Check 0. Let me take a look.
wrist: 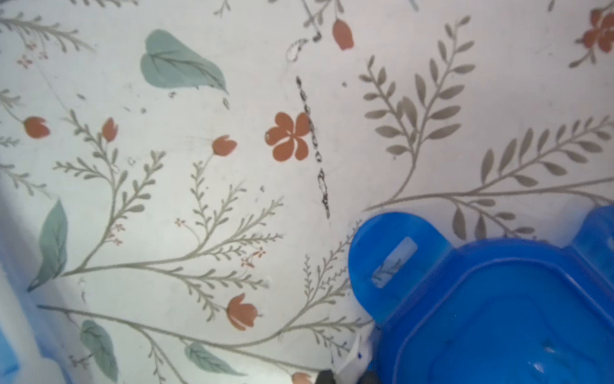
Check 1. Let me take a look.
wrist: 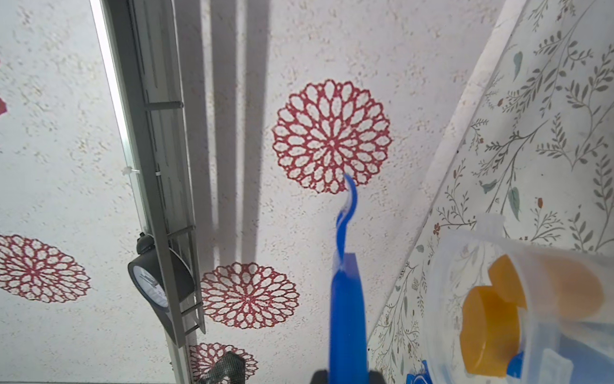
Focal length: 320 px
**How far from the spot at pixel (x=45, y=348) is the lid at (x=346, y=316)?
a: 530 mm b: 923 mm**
b: 923 mm

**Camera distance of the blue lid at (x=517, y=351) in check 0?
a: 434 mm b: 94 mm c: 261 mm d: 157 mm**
b: 94 mm

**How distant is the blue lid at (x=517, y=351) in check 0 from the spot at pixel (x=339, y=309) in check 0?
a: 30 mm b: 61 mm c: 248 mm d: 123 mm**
b: 61 mm

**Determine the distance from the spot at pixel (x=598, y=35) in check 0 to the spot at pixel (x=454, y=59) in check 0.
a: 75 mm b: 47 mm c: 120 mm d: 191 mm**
b: 47 mm

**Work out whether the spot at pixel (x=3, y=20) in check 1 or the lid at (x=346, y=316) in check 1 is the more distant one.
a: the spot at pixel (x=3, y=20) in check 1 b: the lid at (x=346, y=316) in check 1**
a: the spot at pixel (x=3, y=20) in check 1

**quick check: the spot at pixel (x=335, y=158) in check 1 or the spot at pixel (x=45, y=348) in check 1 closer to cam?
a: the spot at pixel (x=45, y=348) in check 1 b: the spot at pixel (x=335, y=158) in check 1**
b: the spot at pixel (x=335, y=158) in check 1

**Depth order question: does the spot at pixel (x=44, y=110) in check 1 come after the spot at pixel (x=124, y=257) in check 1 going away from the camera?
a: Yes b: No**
b: No

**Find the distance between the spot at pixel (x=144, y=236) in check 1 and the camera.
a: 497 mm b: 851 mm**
a: 497 mm

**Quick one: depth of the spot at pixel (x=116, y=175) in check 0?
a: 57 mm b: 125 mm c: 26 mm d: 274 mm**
b: 125 mm

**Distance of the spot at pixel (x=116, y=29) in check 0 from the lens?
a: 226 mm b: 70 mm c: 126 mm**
c: 126 mm

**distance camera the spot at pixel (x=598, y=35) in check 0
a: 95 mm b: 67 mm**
a: 95 mm

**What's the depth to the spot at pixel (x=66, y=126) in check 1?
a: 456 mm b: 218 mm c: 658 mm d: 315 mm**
a: 456 mm

